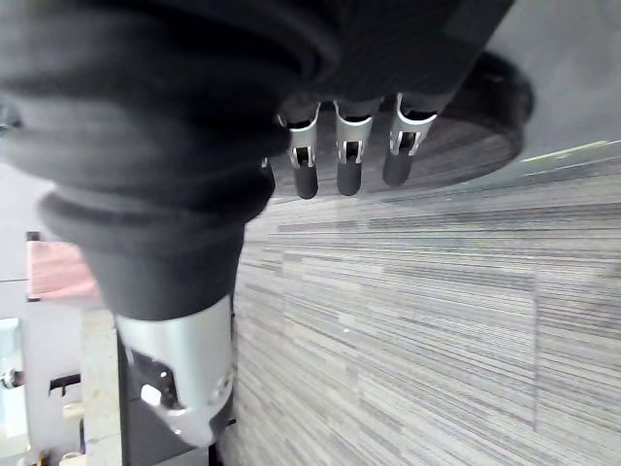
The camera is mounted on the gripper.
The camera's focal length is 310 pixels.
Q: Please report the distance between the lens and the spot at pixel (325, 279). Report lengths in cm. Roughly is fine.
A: 98 cm
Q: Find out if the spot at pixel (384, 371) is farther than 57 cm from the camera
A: yep
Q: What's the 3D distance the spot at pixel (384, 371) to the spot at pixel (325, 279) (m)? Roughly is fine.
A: 0.32 m
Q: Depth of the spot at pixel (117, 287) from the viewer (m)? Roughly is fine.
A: 0.07 m
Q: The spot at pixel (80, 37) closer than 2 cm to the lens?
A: nope
